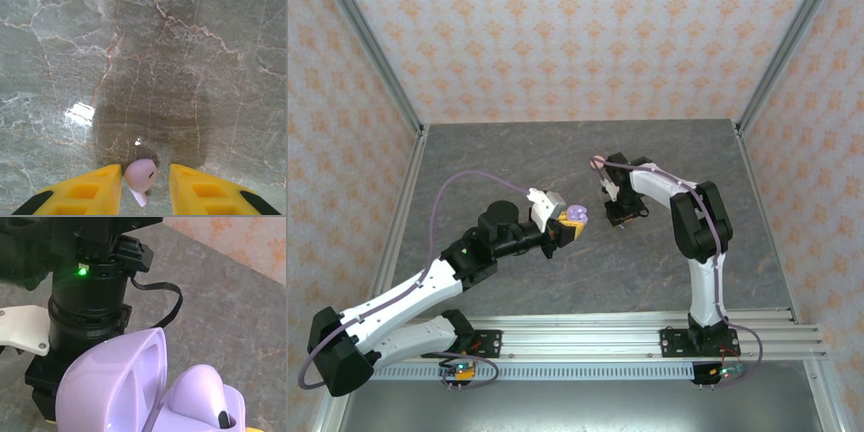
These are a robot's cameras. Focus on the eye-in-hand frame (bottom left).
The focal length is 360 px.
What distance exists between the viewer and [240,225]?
708mm

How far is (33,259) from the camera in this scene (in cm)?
26.1

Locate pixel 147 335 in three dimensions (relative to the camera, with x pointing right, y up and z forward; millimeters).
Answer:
(1, -2, 84)

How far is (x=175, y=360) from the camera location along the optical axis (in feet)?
1.55

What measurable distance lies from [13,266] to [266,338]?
0.40 metres

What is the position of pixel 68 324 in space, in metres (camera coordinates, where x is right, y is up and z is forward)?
(-0.057, 0.000, 0.289)

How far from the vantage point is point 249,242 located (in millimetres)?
714

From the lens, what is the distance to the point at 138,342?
0.08 meters

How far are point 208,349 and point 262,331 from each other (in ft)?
0.36

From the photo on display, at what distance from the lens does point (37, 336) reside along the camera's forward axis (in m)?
0.32

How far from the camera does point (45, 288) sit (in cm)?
53.5

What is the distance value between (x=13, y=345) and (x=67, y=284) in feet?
0.29

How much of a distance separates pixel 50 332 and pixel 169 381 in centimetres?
18.5

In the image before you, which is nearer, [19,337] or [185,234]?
[19,337]

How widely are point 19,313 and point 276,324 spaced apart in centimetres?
39.8

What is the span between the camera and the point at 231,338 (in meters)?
0.52

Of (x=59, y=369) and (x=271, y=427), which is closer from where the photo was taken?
(x=59, y=369)

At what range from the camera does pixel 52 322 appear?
300 mm

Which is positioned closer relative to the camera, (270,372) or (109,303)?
(109,303)

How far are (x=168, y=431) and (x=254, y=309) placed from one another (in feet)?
1.79

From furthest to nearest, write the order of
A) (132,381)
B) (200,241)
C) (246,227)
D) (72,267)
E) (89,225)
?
(200,241), (246,227), (72,267), (89,225), (132,381)

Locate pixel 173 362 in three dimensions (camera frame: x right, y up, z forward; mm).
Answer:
(41, -49, 470)

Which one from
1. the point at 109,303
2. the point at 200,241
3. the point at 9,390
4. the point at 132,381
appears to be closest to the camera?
the point at 132,381
